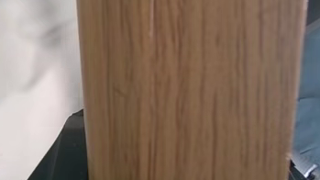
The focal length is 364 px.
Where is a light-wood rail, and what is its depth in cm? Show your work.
Position in the image: (187, 83)
Edges: (84, 82), (298, 82)
Span in pixels = 298 − 84 = 214 px
Real span ≈ 3.1 cm
Distance from the camera = focal length × real span ÷ span in pixels = 364 × 3.1 ÷ 214 = 5.3 cm
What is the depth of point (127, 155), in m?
0.052
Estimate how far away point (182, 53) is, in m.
0.050
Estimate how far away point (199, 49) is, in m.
0.050
